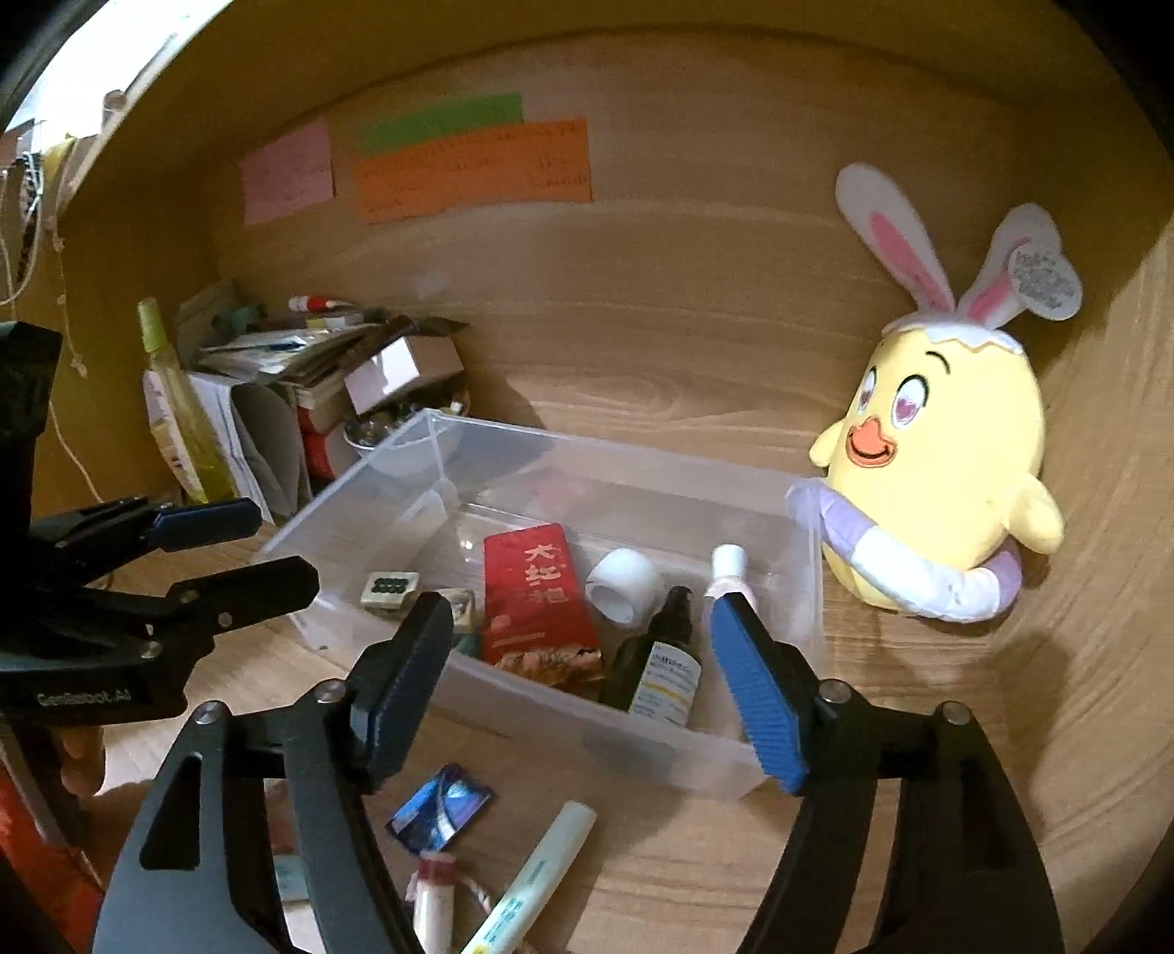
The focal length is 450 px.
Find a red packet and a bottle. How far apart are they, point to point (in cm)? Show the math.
Red packet: pixel (540, 634), depth ≈ 21.2 cm
Bottle: pixel (654, 677), depth ≈ 17.2 cm
Gap in the image plane ≈ 5.0 cm
Depth gap = 21.2 - 17.2 = 4.0 cm
Distance = √(gap in the image plane² + depth gap²) = √(5.0² + 4.0²) = 6.4 cm
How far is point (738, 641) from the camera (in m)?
0.10
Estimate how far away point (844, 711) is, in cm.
6.4
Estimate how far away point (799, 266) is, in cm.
25.8
